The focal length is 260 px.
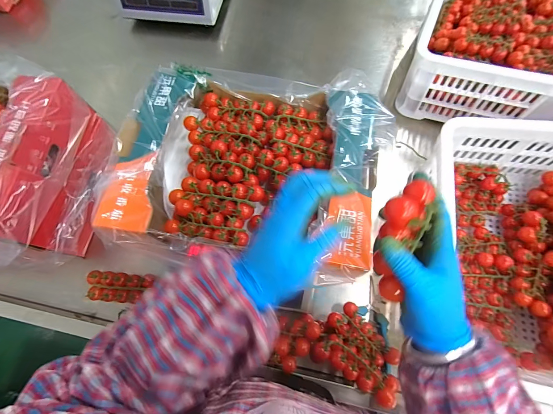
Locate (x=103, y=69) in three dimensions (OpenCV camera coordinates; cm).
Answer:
(-48.6, -38.6, 73.3)

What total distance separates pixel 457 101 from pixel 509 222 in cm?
27.2

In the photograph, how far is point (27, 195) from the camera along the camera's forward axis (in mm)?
412

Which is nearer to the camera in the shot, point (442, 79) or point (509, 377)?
point (509, 377)

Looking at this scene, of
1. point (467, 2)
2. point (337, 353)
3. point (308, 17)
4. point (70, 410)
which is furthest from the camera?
point (308, 17)

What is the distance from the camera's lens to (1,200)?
1.239 ft

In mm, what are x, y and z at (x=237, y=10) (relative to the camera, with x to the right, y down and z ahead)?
(-122, -615, 814)

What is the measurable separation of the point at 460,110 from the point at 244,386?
0.674 meters

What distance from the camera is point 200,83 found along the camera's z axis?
0.452 m

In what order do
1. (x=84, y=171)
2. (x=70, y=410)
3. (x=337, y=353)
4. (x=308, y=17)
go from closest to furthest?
(x=70, y=410), (x=337, y=353), (x=84, y=171), (x=308, y=17)

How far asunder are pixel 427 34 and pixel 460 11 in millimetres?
221

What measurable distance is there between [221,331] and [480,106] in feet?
2.184

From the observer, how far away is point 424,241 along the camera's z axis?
0.788ft

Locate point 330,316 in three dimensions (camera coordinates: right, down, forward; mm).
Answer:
(95, 192, 455)

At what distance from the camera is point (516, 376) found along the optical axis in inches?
8.70

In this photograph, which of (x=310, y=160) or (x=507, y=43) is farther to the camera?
(x=507, y=43)

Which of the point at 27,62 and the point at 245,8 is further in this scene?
the point at 245,8

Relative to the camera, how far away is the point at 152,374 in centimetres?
20.8

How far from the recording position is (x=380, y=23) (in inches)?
30.19

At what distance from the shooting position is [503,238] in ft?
1.644

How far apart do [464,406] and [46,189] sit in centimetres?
59.9

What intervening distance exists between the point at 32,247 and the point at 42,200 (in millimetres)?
99

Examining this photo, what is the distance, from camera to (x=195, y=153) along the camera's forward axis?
1.430ft
